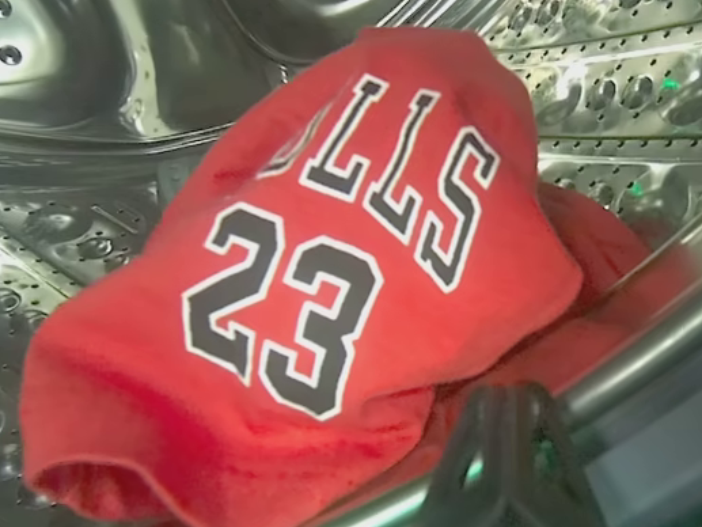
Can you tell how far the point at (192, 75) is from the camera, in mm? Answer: 330
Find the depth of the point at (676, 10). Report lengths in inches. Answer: 9.2
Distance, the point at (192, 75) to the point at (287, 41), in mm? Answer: 45
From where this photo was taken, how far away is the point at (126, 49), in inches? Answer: 12.7
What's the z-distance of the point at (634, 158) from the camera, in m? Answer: 0.230
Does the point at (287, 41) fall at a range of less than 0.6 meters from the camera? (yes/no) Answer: Yes.
